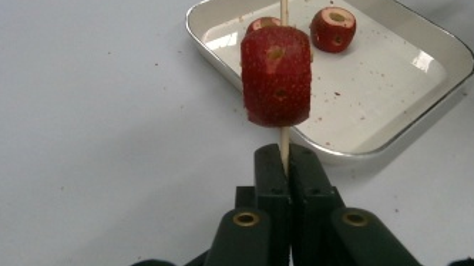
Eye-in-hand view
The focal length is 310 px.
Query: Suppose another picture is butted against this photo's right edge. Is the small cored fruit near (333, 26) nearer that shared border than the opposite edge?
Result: Yes
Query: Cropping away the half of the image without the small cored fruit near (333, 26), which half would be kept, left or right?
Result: Right
